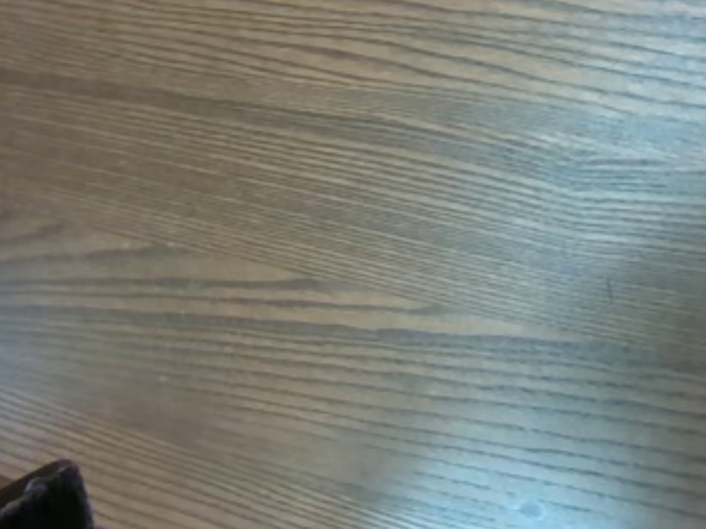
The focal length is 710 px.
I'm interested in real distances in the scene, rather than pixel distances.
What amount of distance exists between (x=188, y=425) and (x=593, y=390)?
0.244 m

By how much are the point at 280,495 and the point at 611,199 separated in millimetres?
253

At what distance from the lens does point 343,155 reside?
38.4 centimetres

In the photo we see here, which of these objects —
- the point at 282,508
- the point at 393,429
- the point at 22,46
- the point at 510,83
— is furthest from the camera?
the point at 22,46

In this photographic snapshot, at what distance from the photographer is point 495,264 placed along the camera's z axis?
13.99 inches

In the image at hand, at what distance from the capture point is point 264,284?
41.3cm

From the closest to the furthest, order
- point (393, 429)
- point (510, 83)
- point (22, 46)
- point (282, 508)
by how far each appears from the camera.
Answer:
point (510, 83) < point (393, 429) < point (282, 508) < point (22, 46)

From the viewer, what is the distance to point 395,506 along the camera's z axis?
392 mm

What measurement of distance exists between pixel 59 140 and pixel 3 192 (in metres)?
0.059

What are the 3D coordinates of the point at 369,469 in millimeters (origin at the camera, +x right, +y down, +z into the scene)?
(10, 113, 396)

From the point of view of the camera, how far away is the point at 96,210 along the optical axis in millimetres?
457

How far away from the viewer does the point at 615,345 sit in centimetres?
33.4

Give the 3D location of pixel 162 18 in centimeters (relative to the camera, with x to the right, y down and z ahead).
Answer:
(-11.0, -14.4, 42.2)

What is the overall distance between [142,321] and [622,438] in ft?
0.947

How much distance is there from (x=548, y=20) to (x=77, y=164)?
0.985 feet

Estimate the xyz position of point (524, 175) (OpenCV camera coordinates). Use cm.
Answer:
(8.6, -4.5, 34.4)

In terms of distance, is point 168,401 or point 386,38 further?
point 168,401

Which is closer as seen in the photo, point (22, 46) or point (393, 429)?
point (393, 429)

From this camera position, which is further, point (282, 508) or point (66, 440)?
point (66, 440)

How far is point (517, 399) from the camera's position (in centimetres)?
35.8

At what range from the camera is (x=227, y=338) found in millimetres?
427

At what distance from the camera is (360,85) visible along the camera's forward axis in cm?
37.5

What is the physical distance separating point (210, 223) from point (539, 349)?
0.202 meters
